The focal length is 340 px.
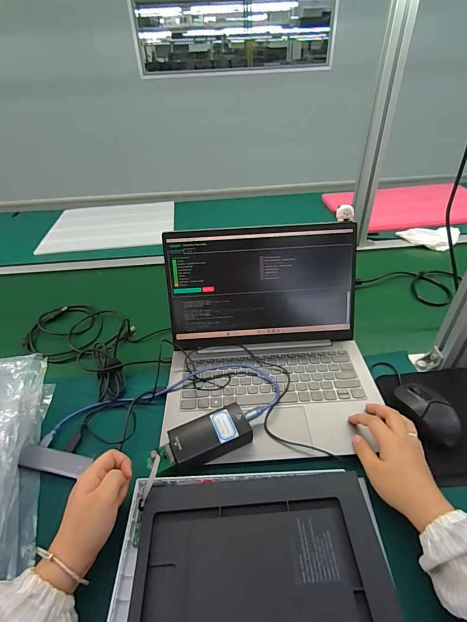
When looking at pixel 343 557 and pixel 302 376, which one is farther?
pixel 302 376

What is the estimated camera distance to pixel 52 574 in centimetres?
32.0

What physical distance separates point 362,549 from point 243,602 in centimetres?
12.8

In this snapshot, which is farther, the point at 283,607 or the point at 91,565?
the point at 91,565

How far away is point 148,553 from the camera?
35.3 centimetres

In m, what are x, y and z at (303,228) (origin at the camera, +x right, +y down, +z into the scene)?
(0.119, -0.140, 0.578)

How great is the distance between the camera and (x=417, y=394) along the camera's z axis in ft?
1.628

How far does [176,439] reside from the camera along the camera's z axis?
436mm

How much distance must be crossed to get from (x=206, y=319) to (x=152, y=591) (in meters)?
0.376

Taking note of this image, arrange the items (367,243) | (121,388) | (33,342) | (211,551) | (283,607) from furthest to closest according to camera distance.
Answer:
1. (367,243)
2. (33,342)
3. (121,388)
4. (211,551)
5. (283,607)

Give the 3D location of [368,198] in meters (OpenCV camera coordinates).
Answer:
(0.337, -0.279, 0.844)

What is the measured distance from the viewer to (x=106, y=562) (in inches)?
13.98

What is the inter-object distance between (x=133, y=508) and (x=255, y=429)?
0.589 ft

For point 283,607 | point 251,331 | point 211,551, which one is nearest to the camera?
point 283,607

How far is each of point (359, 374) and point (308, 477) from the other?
0.678 feet

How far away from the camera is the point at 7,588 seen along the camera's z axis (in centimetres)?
31.1

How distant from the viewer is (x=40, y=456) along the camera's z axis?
479 mm

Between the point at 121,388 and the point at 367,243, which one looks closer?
the point at 121,388

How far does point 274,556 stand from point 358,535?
0.091 m

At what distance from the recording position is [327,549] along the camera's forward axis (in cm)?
34.0

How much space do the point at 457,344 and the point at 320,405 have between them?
24.0 centimetres

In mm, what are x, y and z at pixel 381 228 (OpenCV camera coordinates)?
(443, -246, 1013)

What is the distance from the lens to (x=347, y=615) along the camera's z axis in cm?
29.9
